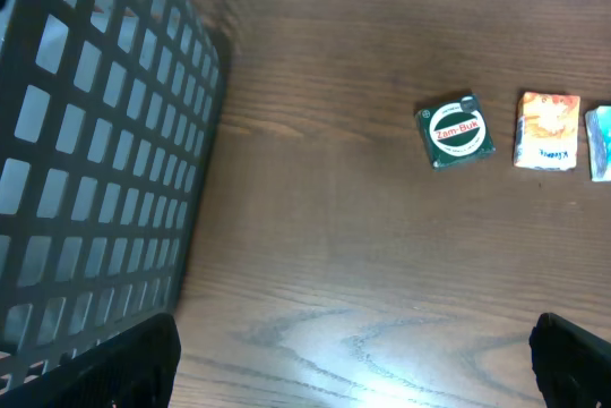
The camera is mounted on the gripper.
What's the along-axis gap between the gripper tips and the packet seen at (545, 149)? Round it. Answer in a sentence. That'd be 28 centimeters.
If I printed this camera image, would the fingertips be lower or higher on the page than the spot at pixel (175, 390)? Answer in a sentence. In the camera image, the fingertips appear higher than the spot at pixel (175, 390).
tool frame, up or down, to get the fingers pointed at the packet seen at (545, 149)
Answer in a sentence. Shift down.
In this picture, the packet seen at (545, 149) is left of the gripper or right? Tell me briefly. The packet seen at (545, 149)? right.
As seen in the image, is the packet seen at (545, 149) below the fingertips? No.
